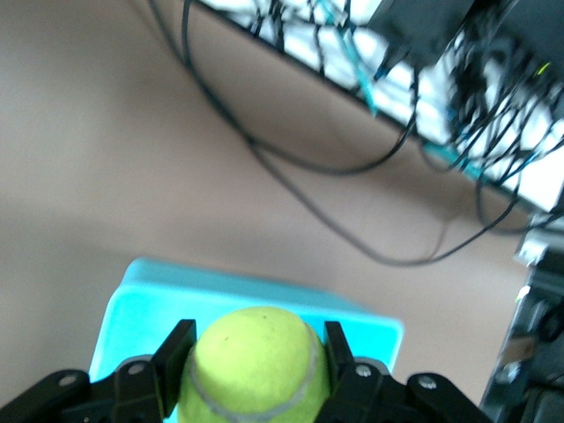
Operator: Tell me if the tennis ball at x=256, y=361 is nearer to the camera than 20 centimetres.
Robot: yes
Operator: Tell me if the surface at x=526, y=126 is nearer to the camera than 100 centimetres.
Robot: yes
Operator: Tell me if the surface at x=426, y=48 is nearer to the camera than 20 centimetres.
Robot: no
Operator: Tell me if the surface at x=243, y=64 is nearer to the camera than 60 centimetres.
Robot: yes
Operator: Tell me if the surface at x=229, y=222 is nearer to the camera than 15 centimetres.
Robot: no
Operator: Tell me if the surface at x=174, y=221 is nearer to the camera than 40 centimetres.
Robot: yes
